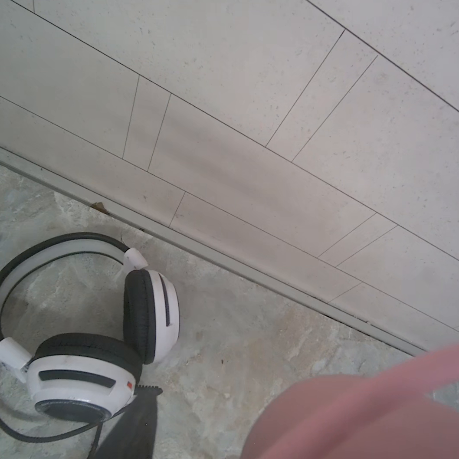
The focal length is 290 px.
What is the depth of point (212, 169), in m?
0.393
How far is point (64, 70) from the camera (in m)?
0.332
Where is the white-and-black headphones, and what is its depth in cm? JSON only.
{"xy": [80, 375], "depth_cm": 25.0}
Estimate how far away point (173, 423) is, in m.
0.346
